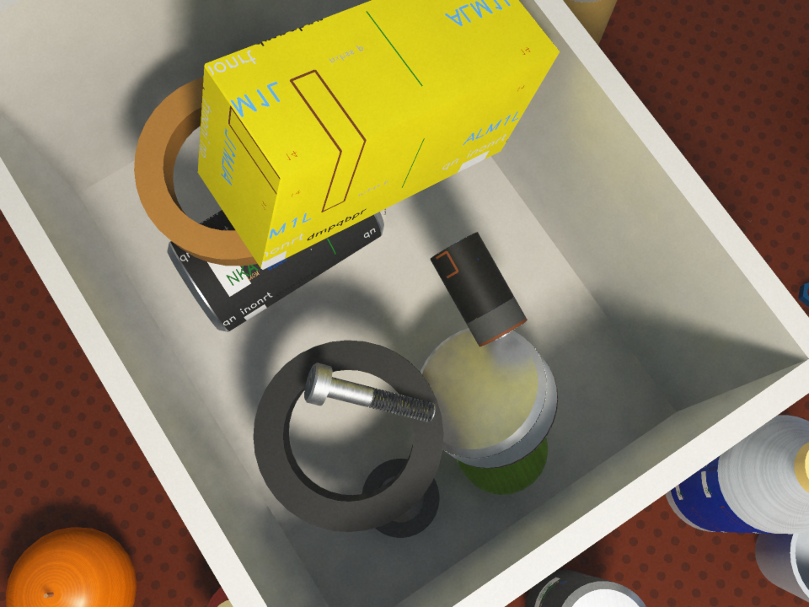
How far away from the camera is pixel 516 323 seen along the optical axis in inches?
21.16

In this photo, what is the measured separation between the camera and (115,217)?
682 millimetres

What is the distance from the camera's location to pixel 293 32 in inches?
17.03

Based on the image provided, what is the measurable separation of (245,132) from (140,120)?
271 millimetres

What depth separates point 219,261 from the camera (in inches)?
20.69

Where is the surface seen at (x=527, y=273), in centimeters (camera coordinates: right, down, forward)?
(9.0, -2.2, 67.3)

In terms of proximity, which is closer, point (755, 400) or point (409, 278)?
point (755, 400)

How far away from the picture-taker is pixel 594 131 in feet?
1.666

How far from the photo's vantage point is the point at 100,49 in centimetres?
55.5

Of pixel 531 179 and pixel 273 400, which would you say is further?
pixel 531 179

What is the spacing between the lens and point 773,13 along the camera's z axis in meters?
0.727

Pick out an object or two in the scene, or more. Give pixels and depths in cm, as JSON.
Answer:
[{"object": "box", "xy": [362, 113], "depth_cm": 42.3}]

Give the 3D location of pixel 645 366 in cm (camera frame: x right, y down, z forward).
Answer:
(17.1, 4.5, 65.4)

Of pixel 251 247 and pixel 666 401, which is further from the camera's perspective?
pixel 666 401

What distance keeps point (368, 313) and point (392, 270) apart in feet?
0.120

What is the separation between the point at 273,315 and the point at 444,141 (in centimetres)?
23.8

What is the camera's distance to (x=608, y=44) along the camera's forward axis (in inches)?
28.35

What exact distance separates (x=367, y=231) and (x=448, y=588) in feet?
0.704
